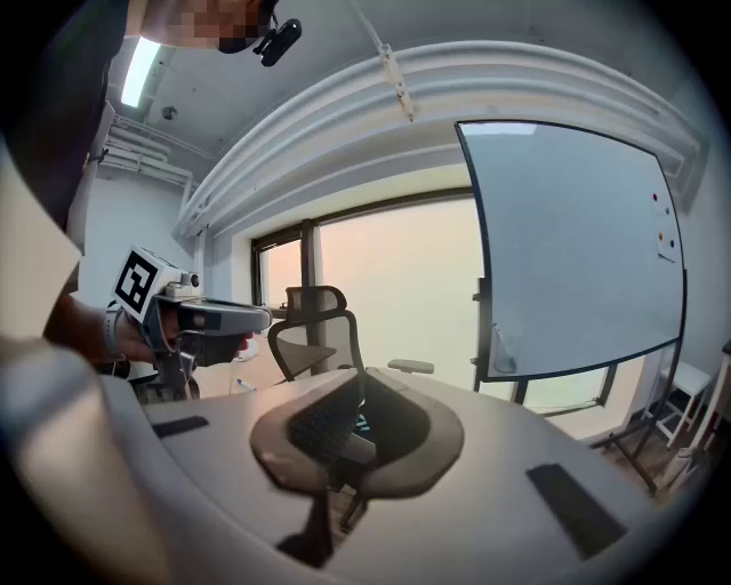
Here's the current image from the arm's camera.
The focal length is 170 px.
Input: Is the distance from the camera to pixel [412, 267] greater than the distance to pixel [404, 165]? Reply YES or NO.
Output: YES
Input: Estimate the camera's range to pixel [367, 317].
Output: 1.36 m
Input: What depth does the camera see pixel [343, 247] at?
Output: 1.45 m
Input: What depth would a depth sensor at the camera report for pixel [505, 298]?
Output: 0.42 m
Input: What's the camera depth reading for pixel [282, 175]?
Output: 1.06 m
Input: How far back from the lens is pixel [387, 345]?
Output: 1.29 m
